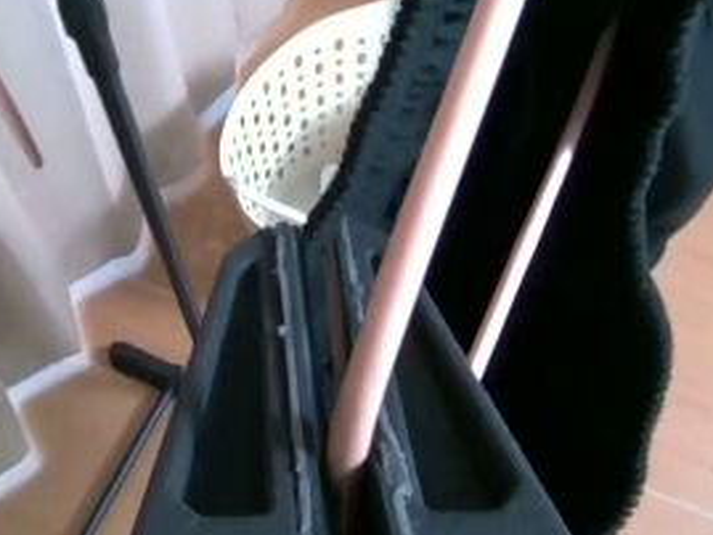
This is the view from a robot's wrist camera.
**what is distance of point (208, 1) to the camera
a: 0.7 m b: 0.4 m c: 2.7 m d: 1.4 m**
d

**Of point (46, 51) and point (51, 462), which has the smaller depth?
a: point (51, 462) b: point (46, 51)**
b

**Judge whether point (165, 332) lies more than 2 m away from the camera.
a: No b: Yes**
a

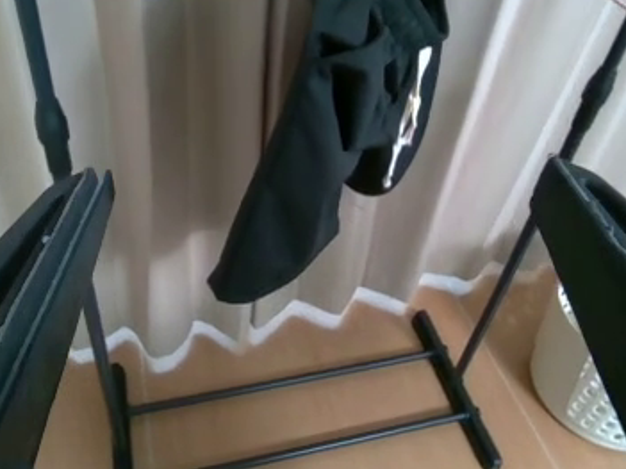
**what is distance of point (214, 52) to the camera
a: 1.4 m b: 0.6 m c: 0.9 m d: 0.4 m**
c

**Of point (323, 141) and point (109, 20), which has the smaller depth?
a: point (323, 141) b: point (109, 20)**
a

**Judge whether point (307, 287) lies more than 3 m away from the camera.
a: No b: Yes**
a

